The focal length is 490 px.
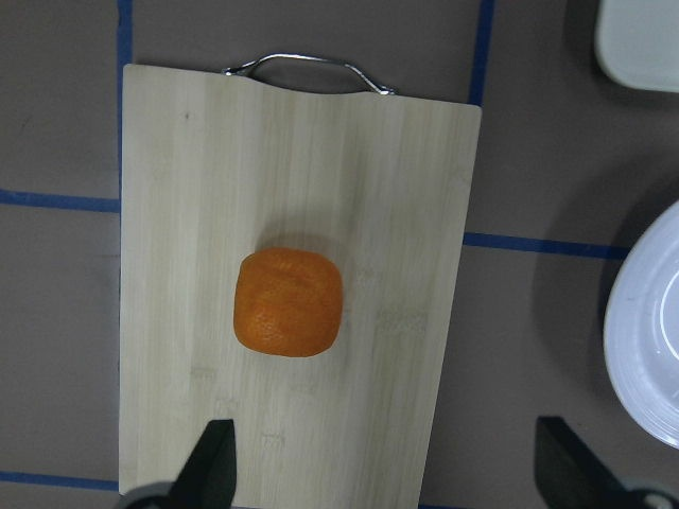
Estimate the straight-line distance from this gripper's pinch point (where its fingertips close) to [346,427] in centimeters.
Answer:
24.0

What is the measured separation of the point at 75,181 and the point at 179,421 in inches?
7.67

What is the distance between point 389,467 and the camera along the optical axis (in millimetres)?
397

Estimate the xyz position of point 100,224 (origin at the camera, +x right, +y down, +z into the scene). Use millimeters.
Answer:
(-176, -24, 358)

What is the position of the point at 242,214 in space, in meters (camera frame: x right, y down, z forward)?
(-0.071, -0.030, 0.348)

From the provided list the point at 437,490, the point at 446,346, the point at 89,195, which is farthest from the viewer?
the point at 437,490

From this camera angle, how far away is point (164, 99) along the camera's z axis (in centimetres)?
33.0

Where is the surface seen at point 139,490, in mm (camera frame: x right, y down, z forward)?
(-161, 186, 390)

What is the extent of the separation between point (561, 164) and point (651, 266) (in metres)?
0.10

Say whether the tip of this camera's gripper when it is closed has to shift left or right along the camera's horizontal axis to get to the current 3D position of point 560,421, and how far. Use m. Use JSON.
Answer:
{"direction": "right", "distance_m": 0.051}

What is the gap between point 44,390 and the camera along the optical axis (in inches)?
15.23

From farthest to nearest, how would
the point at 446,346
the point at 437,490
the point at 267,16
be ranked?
the point at 437,490, the point at 446,346, the point at 267,16

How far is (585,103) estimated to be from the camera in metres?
0.35

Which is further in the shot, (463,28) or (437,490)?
(437,490)

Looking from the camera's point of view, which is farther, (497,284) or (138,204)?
(497,284)

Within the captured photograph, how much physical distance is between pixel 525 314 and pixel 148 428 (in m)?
0.31

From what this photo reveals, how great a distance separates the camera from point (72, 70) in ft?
1.09

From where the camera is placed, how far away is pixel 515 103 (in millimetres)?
345

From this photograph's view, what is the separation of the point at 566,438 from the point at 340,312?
194 millimetres

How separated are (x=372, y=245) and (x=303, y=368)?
0.11m

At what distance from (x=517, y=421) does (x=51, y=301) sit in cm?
37.7

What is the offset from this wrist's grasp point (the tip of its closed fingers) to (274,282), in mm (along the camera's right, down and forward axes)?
(-54, -42, 138)

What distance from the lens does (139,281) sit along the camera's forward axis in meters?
0.36

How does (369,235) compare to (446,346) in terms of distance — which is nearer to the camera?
(369,235)

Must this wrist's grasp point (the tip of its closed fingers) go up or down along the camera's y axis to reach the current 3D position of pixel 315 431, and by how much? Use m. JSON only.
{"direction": "down", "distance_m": 0.080}

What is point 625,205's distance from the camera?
364mm

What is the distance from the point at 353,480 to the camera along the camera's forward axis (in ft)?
1.30
